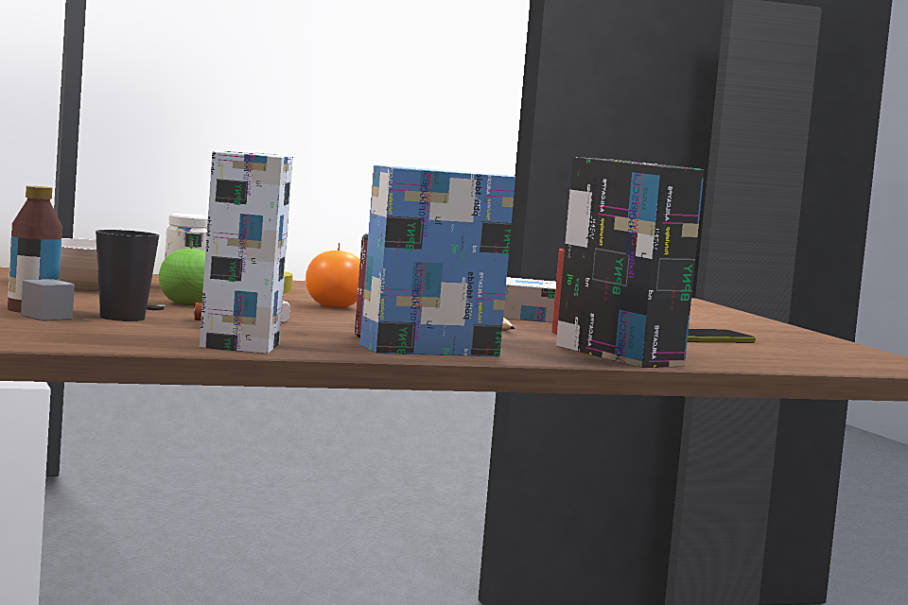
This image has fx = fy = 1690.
[request] How far is the cube at (47, 300) from where the picture was taken?
[reply] 1.90 m.
[request] Is the box at (436, 262) more than 3 m from where the picture was taken?
[reply] No.
[request] In this picture, how far from the camera is point (356, 591)?
[reply] 3.70 m.
[request] Estimate depth: the bottle at (34, 244).
[reply] 1.94 m.
[request] How far is point (151, 309) from where the picture was taken?
[reply] 2.07 m.
[request] Can you see whether point (673, 502) or point (414, 394) is farther from the camera?
[reply] Point (414, 394).
[request] Of the two, point (551, 286) and point (194, 391), which one is farther back?
[reply] Point (194, 391).
